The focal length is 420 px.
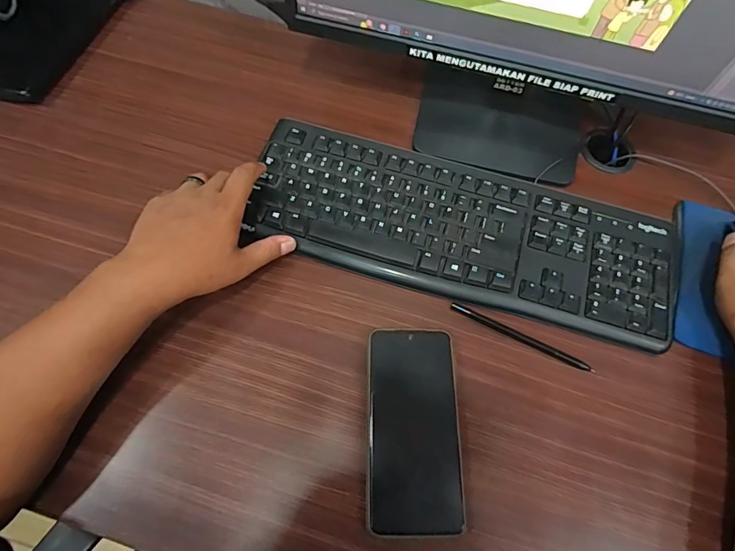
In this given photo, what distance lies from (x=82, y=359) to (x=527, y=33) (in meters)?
0.474

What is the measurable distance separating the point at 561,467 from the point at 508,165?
1.008 feet

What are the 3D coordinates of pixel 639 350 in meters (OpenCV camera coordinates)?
(0.257, 0.070, 0.395)

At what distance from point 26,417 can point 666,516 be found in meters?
0.493

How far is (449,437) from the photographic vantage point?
0.353m

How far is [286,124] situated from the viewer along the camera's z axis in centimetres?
47.6

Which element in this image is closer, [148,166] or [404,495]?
[404,495]

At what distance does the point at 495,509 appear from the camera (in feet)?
1.113

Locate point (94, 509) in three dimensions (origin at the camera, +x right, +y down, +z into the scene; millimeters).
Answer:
(-216, 185, 338)

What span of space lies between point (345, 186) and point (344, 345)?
16.7 cm

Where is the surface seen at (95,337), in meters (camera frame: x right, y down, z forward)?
(-0.198, 0.045, 0.312)

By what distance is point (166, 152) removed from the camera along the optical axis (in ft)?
1.581

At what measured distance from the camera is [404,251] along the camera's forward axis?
1.366 feet

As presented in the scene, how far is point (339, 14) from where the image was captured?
43.0cm

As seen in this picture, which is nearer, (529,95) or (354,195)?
(354,195)

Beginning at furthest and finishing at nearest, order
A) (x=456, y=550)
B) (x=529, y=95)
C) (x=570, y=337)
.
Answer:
(x=529, y=95), (x=570, y=337), (x=456, y=550)

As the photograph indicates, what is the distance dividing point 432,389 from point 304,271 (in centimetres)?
16.6

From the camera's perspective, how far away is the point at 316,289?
413mm

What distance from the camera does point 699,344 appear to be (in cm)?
40.3

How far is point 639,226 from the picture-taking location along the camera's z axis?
43.5cm

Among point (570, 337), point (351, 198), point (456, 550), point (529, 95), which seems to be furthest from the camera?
point (529, 95)

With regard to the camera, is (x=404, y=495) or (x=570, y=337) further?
(x=570, y=337)

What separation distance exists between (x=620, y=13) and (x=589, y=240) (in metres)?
0.202
